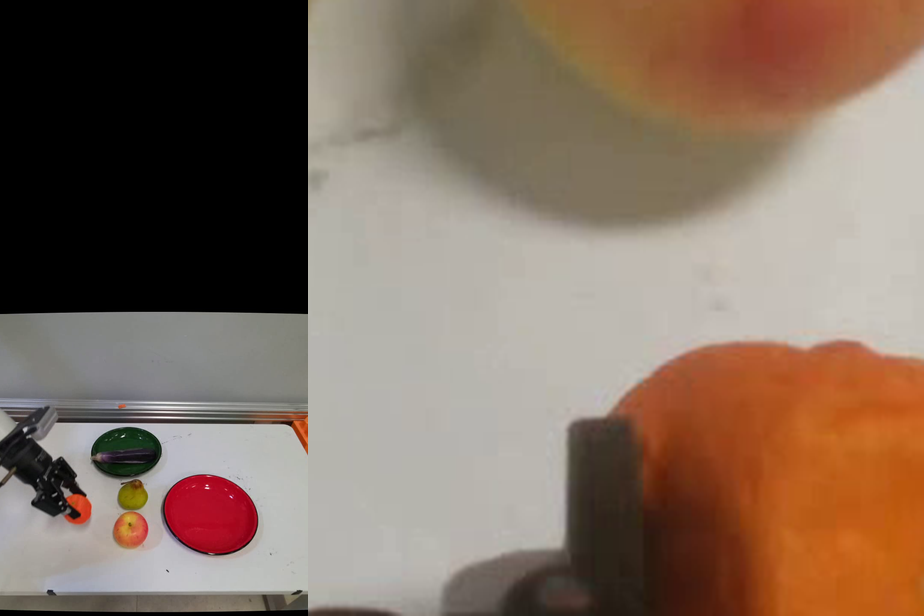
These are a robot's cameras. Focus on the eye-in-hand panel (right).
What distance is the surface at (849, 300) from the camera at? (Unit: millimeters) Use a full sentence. The camera is separated from the surface at (849, 300) by 327 mm.
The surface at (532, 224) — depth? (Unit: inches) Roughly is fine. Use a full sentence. Measured from the camera, the surface at (532, 224) is 13 in away.
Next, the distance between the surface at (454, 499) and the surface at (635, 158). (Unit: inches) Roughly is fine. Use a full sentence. The actual distance between the surface at (454, 499) and the surface at (635, 158) is close to 3 in.
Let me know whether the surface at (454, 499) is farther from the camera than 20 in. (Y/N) N
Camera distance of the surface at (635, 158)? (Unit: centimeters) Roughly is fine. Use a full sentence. The distance between the lens and the surface at (635, 158) is 33 cm.
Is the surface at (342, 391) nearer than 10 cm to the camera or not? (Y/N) N
